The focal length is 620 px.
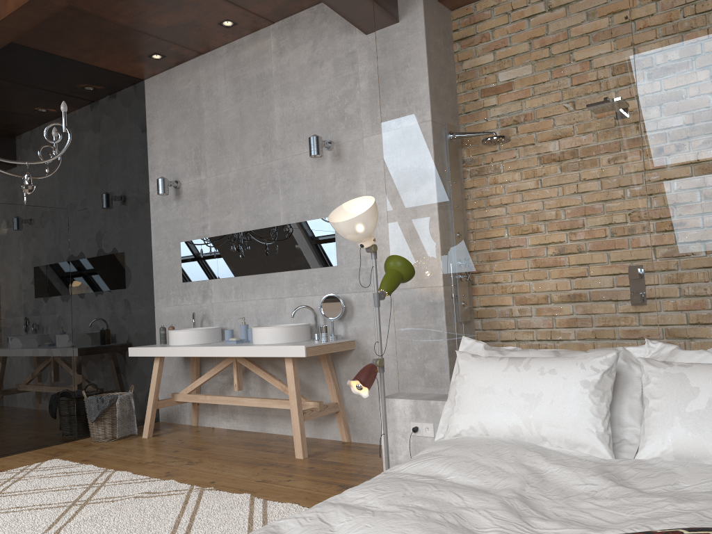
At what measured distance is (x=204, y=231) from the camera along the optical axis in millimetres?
5582

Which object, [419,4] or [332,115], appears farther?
[332,115]

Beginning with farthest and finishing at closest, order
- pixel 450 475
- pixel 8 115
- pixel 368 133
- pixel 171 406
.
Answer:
pixel 171 406 > pixel 8 115 > pixel 368 133 > pixel 450 475

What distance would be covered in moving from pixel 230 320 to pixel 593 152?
344 cm

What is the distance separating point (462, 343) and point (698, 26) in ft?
5.83

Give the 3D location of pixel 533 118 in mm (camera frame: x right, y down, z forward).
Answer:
(899, -751, 3121)

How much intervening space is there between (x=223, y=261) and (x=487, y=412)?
3376 mm

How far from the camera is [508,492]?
199cm

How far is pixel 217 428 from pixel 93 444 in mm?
1002

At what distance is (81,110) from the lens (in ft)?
18.3

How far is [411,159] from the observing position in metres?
3.55

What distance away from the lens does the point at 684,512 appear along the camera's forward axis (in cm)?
167

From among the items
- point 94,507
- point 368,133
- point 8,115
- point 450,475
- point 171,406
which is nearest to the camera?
point 450,475

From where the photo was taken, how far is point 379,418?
443 cm

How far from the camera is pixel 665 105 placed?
2760 mm

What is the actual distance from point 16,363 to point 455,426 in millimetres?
3878

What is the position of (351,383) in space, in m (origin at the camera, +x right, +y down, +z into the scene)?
(-0.02, 0.59, 3.14)

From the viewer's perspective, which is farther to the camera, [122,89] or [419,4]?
[122,89]

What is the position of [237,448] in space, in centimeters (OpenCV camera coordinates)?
(-88, 135, 458)

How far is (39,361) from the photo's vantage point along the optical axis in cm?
508

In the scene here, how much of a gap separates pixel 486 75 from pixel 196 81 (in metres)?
3.29

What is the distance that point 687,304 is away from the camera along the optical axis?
270 cm

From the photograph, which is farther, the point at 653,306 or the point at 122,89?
the point at 122,89
